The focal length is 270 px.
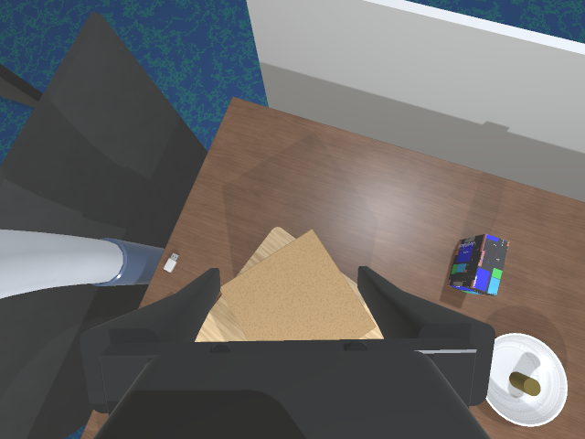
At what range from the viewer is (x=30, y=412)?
0.65 metres

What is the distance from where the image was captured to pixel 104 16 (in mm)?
1807

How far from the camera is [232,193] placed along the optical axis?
21.63 inches

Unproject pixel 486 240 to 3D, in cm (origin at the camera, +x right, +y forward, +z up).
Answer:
(30.7, 43.3, -3.4)

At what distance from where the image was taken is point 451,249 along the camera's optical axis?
1.671 ft

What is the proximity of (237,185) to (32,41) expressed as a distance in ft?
7.51

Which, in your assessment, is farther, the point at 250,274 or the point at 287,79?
the point at 287,79

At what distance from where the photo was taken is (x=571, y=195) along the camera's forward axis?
768mm

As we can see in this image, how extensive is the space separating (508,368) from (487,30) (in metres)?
0.56

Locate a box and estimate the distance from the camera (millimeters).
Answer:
(296,296), 407 millimeters

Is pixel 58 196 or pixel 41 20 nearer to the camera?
pixel 58 196

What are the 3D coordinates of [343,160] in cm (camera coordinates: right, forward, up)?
(10.3, 55.4, 11.9)

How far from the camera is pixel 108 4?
182.6 cm

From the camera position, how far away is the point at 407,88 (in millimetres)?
609

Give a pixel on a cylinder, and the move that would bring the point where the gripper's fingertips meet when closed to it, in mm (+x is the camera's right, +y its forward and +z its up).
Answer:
[525, 383], offset (366, 290, -227)

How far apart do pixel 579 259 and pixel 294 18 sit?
27.47 inches

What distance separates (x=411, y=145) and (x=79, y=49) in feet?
2.64

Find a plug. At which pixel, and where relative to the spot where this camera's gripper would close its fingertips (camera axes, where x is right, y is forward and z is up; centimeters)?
(171, 262), offset (-22.8, 38.0, -5.2)

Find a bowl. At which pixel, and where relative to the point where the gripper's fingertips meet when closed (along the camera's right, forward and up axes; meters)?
[528,364], offset (0.400, 0.323, -0.214)

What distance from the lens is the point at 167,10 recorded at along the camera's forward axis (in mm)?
1794
